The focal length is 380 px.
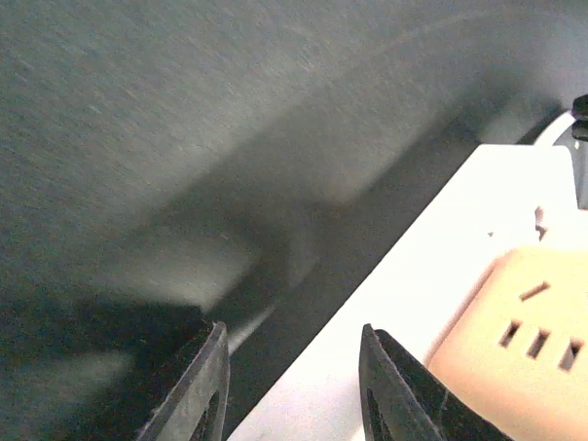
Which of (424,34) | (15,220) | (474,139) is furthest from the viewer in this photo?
(474,139)

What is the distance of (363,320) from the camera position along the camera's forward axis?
11.8cm

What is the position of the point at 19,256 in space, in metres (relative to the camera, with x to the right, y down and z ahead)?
(-0.050, 0.007, 0.068)

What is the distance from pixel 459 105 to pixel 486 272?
0.208 feet

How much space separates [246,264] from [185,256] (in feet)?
0.06

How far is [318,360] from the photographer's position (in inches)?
4.42

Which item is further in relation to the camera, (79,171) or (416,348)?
(416,348)

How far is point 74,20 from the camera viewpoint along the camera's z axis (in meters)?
0.07

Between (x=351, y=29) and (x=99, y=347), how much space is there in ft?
0.33

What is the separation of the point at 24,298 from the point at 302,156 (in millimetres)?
69

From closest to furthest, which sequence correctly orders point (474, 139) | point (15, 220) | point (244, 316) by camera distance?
point (15, 220), point (244, 316), point (474, 139)

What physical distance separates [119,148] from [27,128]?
0.050 feet

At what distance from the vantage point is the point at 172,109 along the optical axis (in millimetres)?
80

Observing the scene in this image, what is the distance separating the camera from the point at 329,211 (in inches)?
4.41

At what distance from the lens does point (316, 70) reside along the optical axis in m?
0.10

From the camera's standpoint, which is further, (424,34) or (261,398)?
(424,34)

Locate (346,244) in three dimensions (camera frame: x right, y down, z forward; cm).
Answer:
(1.6, 0.7, 11.8)

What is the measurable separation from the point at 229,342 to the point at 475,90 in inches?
5.19

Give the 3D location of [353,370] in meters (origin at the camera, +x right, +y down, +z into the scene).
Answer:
(0.017, 0.043, 0.110)

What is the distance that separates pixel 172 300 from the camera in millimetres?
87

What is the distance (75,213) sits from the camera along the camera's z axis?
0.07 metres

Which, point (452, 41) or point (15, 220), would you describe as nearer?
point (15, 220)

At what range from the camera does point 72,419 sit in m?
0.08
